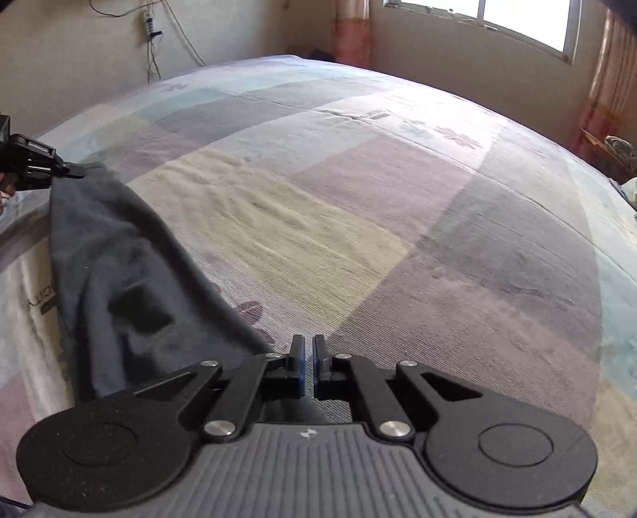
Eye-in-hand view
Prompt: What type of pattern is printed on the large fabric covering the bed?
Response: The fabric has a plaid-like pattern of large pastel blocks.

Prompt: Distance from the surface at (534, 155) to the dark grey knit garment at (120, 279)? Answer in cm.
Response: 84.1 centimetres

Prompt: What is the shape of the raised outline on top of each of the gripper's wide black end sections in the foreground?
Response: Each raised outline is round.

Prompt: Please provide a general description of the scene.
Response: The photo shows a bed with a multicoloured cover in a room with pale walls, a window and curtains. A dark grey piece of fabric lies on the left side of the bed, with part of another black device at its far end. A black gripper occupies the foreground.

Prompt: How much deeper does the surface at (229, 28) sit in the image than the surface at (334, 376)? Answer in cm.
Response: 139.8 centimetres

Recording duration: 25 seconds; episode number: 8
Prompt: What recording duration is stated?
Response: The stated recording duration is 25 seconds.

